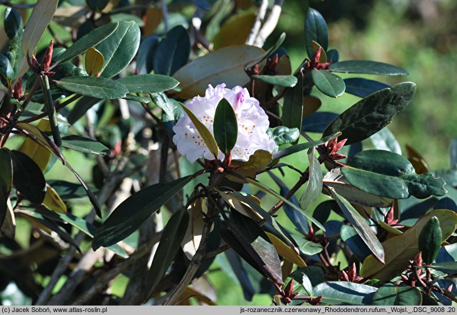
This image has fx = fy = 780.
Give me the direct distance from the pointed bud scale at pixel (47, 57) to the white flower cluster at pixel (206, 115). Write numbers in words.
sixteen centimetres
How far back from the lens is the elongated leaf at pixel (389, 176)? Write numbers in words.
seventy-three centimetres
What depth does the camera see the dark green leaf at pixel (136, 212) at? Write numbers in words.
seventy-three centimetres
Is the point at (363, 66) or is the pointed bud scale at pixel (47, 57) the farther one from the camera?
the point at (363, 66)
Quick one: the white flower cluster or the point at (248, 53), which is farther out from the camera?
the point at (248, 53)
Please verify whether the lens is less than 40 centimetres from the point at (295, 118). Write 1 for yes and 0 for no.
0
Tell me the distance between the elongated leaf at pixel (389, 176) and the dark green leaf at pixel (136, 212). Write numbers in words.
twenty-four centimetres
